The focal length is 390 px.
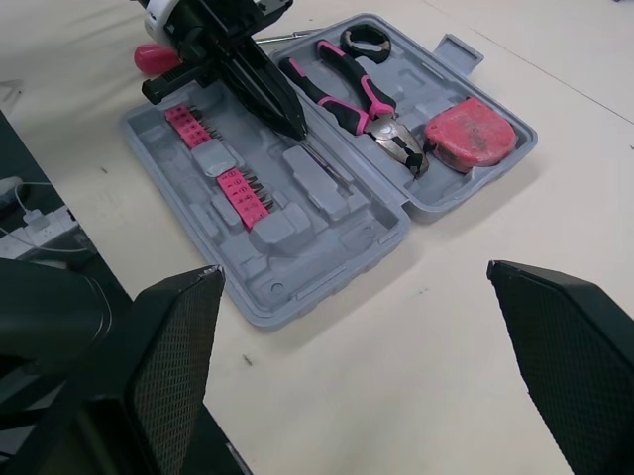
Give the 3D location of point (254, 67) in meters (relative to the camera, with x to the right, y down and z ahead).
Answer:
(-0.044, -0.117, 0.266)

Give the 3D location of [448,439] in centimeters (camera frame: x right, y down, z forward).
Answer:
(6.8, 10.7, 20.6)

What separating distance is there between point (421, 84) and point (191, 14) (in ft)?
0.616

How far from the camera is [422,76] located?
0.334 meters

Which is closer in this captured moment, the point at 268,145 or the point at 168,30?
the point at 168,30

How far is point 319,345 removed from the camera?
0.749 feet

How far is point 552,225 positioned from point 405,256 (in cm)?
11.2

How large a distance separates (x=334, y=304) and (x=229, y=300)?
65 mm

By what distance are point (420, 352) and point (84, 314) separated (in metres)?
0.312

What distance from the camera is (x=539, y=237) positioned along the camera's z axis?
0.272 meters

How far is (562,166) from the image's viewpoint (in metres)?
0.308

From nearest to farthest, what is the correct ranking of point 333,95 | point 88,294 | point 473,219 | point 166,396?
1. point 166,396
2. point 473,219
3. point 333,95
4. point 88,294

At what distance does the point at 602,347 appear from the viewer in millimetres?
62

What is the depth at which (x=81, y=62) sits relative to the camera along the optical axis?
1.156 ft

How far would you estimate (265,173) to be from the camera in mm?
276

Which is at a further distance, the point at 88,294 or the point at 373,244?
the point at 88,294

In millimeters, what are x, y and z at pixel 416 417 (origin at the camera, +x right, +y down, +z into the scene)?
(53, 97, 211)

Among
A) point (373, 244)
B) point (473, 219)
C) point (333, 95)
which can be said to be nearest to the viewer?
point (373, 244)

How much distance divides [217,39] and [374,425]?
0.813ft

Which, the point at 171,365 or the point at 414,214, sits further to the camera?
the point at 414,214

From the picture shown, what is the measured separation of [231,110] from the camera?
12.10 inches

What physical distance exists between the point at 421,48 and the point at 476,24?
127 millimetres

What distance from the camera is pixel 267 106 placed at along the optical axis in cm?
27.1
